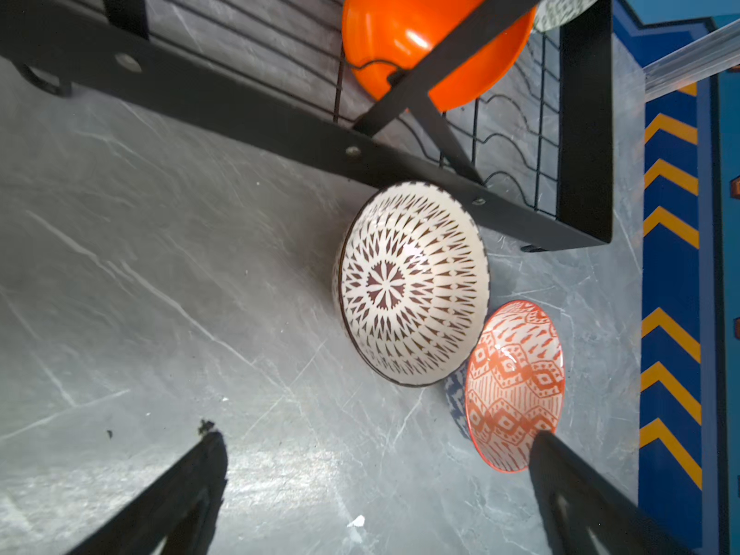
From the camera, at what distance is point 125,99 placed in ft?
0.508

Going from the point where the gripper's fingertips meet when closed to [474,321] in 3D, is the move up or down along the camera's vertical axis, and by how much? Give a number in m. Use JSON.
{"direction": "up", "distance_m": 0.021}

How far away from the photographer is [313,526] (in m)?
0.208

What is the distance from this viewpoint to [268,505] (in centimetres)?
19.5

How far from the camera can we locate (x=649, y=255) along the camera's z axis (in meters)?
0.525

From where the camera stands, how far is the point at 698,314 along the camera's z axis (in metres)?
0.462

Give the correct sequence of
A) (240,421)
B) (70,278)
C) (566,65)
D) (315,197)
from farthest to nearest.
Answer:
(566,65) → (315,197) → (240,421) → (70,278)

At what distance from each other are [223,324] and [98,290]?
5.9 centimetres

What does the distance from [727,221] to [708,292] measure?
104 mm

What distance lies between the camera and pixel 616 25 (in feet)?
1.593

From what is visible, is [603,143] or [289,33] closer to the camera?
[289,33]

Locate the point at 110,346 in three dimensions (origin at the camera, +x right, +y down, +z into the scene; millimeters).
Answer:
(-130, 32, 161)

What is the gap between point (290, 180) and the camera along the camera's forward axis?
20.7 cm

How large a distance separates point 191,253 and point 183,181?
0.124ft

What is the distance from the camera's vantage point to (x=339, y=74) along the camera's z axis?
222 millimetres

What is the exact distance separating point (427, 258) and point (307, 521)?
0.605ft

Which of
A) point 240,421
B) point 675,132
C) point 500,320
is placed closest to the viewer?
point 240,421

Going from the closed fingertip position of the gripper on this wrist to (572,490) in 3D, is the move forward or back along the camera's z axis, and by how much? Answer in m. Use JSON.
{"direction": "back", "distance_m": 0.017}

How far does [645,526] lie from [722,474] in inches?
23.53

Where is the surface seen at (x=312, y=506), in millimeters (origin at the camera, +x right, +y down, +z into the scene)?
(-37, 141, 208)

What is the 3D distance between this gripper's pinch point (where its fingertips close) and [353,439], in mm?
142

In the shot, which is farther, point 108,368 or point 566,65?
point 566,65

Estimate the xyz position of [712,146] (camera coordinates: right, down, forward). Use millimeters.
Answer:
(551, -196, 476)

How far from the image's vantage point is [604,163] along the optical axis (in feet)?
0.929

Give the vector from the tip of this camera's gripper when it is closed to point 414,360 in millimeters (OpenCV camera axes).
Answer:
(27, 1, 109)

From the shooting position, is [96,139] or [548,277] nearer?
[96,139]

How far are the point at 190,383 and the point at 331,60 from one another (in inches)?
8.59
